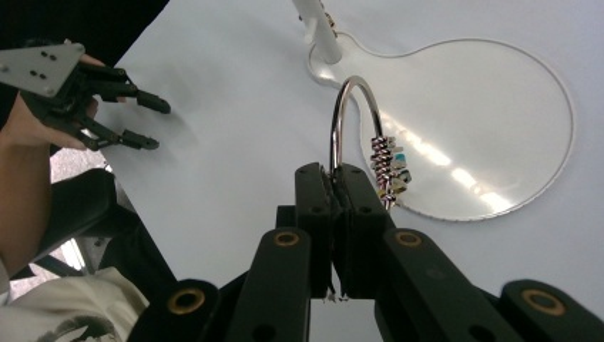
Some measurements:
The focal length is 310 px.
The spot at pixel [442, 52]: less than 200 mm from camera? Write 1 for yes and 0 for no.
0
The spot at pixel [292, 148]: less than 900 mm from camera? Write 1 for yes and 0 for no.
1
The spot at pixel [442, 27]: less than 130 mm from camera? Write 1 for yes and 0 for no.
0
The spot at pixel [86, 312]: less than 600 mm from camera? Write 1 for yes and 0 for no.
1
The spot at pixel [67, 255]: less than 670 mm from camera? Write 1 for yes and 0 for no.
0
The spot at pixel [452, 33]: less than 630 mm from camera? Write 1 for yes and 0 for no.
1
